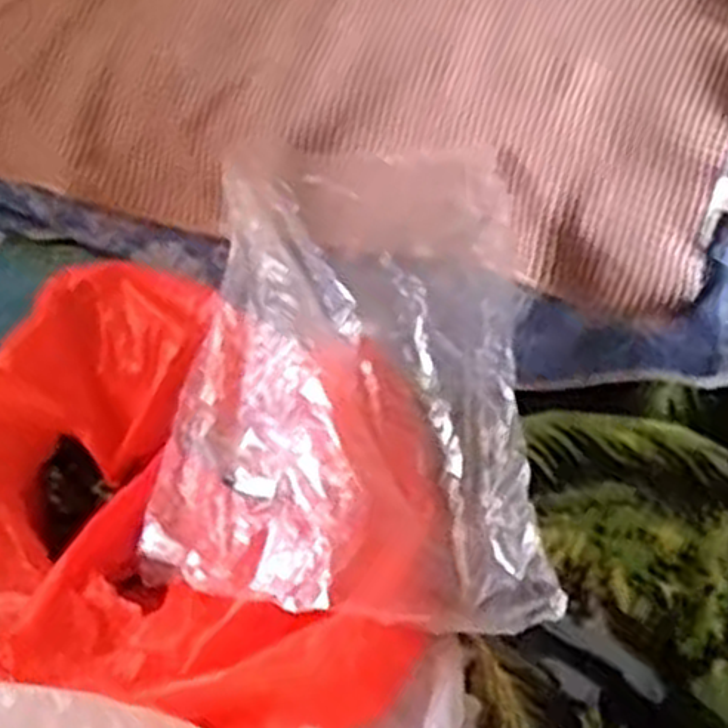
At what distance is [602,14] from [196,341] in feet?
1.076

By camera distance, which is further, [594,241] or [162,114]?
[162,114]

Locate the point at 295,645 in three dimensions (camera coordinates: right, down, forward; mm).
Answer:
(-34, 137, 570)

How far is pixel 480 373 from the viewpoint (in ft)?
2.077

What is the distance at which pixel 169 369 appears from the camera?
0.673m

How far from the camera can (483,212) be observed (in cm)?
70.8

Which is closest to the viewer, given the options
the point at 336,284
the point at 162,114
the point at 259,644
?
the point at 259,644

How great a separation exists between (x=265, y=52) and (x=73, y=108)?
0.471 ft

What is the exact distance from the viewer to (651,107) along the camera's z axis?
2.267 ft

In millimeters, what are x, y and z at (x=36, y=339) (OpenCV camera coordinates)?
(-194, -14, 675)

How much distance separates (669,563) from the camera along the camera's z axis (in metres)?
0.680

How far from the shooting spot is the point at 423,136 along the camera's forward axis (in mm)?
732

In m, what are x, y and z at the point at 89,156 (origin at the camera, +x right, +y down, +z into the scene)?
(-0.194, -0.147, 0.800)

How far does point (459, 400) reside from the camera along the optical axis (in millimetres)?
620

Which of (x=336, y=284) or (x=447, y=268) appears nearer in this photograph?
(x=336, y=284)

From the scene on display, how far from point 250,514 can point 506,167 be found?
0.273 m

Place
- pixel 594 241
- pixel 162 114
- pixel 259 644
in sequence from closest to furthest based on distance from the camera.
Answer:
pixel 259 644 → pixel 594 241 → pixel 162 114

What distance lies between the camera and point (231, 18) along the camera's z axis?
787 mm

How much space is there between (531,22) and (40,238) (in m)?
0.387

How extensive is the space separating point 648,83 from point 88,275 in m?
0.357

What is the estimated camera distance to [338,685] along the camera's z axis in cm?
57.0

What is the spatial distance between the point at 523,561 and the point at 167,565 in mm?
181

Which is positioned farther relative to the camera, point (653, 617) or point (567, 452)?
point (567, 452)
